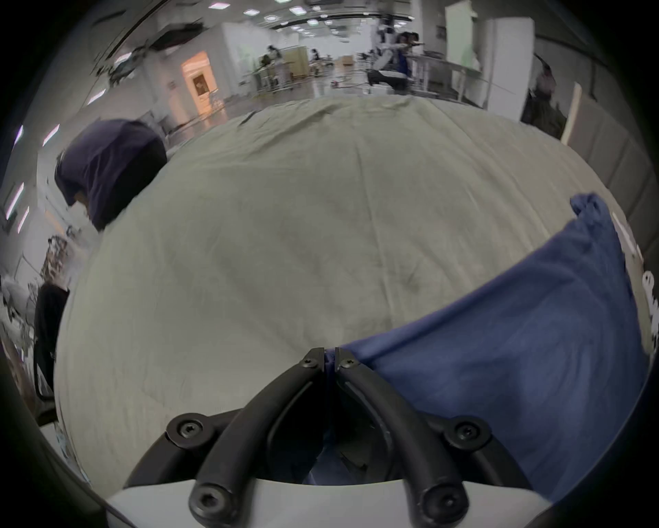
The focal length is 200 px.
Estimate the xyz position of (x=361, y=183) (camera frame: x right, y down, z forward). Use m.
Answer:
(0.029, -0.073, 0.163)

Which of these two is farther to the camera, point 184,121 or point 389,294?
point 184,121

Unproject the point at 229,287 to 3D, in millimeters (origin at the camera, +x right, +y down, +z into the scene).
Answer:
(-71, 16, 128)

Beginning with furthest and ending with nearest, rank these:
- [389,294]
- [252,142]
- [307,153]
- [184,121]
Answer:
[184,121]
[252,142]
[307,153]
[389,294]

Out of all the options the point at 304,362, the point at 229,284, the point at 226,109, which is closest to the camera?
the point at 304,362

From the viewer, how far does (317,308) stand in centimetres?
11.1

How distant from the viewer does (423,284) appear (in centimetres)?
10.8

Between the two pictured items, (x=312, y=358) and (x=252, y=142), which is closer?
(x=312, y=358)

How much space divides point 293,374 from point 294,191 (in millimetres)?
150

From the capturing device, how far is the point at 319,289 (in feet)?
0.382

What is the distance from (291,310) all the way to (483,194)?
0.192 metres

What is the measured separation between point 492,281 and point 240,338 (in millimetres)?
166

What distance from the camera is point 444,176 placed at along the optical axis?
156 mm

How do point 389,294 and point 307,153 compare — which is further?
point 307,153

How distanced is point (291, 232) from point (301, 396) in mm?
110

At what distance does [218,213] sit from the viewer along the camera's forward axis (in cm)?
17.7

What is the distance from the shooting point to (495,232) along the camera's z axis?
116 millimetres

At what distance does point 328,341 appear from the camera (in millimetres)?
100

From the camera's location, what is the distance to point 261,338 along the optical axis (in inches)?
4.17

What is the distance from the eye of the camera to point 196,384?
0.309ft

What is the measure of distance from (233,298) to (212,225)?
0.092m

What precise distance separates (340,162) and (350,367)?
0.611ft

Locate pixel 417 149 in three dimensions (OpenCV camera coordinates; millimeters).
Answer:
(102, -135, 187)
